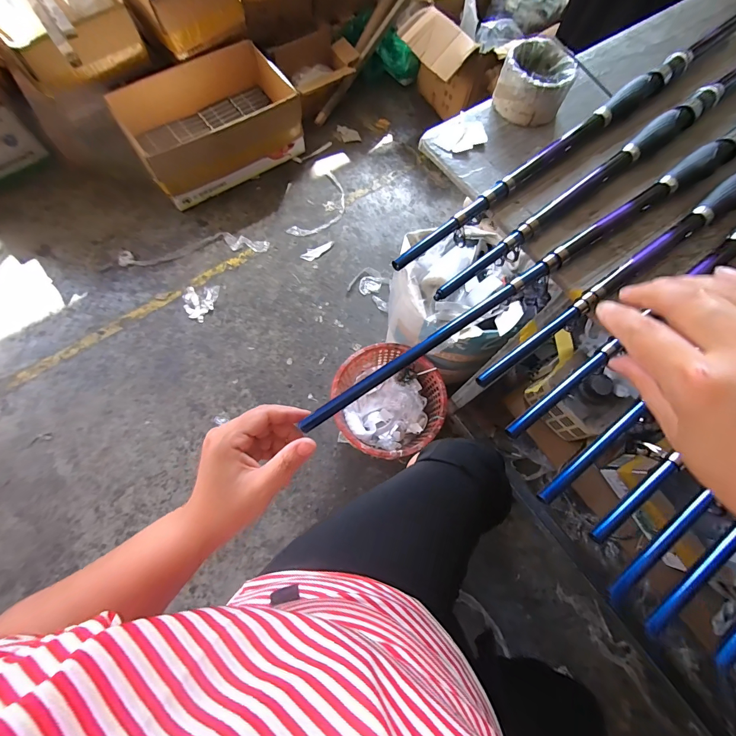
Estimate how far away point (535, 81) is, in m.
0.399
